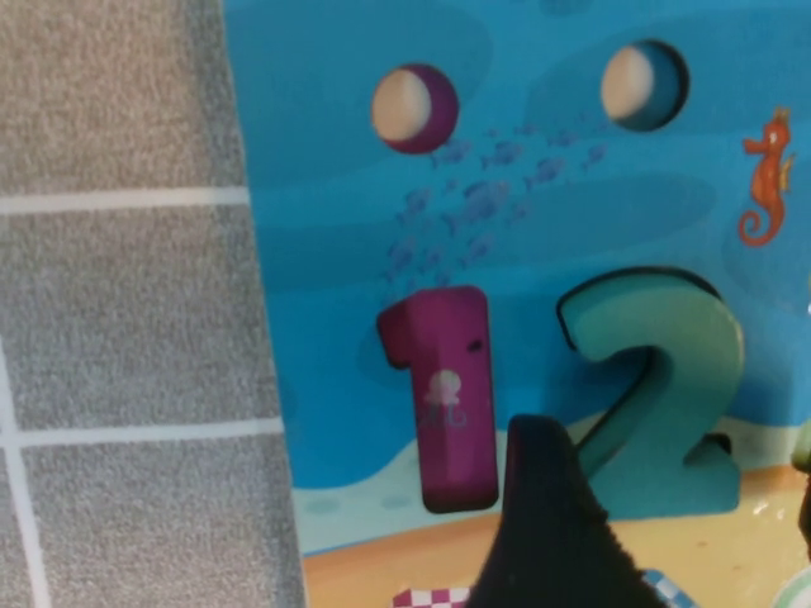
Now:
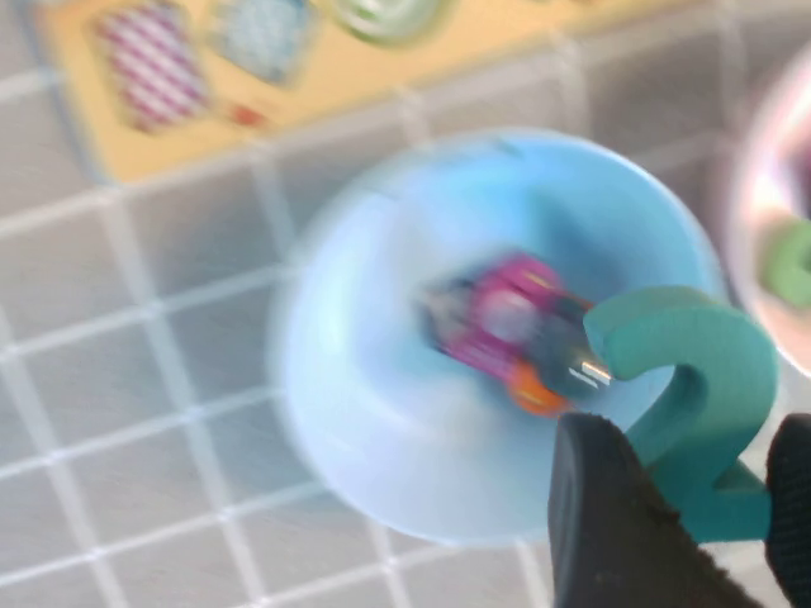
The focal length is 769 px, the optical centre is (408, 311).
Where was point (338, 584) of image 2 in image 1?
out of view
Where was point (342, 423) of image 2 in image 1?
out of view
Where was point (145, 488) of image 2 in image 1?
out of view
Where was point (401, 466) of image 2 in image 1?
out of view
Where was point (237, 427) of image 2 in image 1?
out of view
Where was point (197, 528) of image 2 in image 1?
out of view
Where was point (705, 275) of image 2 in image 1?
out of view
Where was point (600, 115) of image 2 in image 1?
out of view
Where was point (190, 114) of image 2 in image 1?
out of view
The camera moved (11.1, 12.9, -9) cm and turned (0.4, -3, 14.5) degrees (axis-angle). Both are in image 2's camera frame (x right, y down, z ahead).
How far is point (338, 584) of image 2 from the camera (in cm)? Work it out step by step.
Same point in image 1: out of view, so can't triangulate
Depth by eye ≈ 27.8 cm
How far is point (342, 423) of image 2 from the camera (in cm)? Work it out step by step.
Same point in image 1: out of view, so can't triangulate
Depth by eye ≈ 24.2 cm
